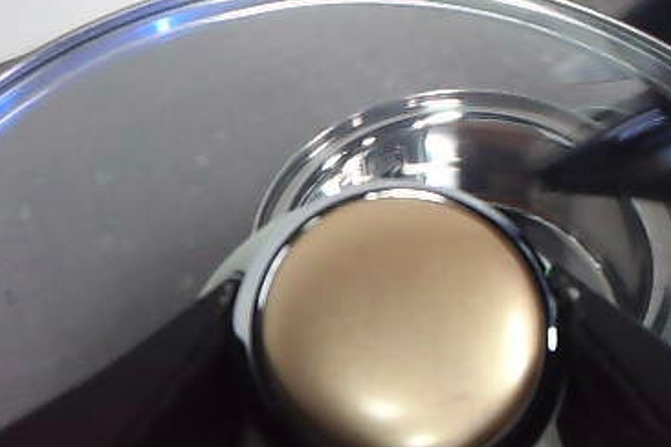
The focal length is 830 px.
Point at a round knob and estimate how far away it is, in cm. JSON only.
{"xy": [404, 323], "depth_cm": 10.3}
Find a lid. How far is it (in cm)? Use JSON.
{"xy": [48, 226], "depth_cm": 17.7}
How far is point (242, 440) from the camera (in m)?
0.117
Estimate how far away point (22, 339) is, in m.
0.170
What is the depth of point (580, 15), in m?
0.197
